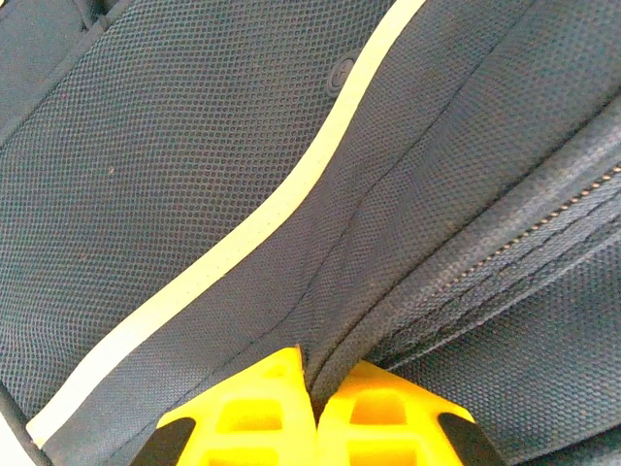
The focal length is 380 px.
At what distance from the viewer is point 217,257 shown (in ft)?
0.378

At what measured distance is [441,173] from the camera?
6.6cm

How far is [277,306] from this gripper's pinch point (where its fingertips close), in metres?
0.022

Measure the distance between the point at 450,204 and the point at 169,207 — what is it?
89 mm

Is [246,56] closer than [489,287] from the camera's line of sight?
No

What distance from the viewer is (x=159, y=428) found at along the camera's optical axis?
0.198 feet

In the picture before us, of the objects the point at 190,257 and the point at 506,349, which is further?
the point at 190,257

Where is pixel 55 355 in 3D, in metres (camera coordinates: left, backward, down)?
(0.087, -0.129, 0.042)

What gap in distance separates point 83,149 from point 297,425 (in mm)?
122

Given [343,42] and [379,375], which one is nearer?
[379,375]

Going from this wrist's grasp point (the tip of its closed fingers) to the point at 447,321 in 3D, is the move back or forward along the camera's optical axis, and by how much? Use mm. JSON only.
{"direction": "back", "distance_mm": 23}

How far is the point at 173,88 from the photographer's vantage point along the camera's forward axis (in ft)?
0.407

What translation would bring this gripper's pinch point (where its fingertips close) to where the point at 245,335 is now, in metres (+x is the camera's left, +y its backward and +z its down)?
(0.021, -0.016, -0.005)

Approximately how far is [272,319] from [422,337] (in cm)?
4.5

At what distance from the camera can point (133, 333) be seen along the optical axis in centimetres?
12.0

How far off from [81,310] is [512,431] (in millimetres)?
128

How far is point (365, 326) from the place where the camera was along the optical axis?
2.67 inches

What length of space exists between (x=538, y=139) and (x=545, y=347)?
42mm

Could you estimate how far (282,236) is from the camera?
10.8 cm

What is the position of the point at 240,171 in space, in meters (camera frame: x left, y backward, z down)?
(0.022, -0.116, -0.019)

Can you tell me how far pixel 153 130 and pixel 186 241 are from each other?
38mm

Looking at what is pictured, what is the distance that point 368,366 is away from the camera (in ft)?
0.266

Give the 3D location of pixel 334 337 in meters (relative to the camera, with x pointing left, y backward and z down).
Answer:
(-0.004, -0.071, 0.020)

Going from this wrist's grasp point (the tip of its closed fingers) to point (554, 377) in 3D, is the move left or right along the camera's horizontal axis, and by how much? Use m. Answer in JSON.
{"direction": "right", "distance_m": 0.045}

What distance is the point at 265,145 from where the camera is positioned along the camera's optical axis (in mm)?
115
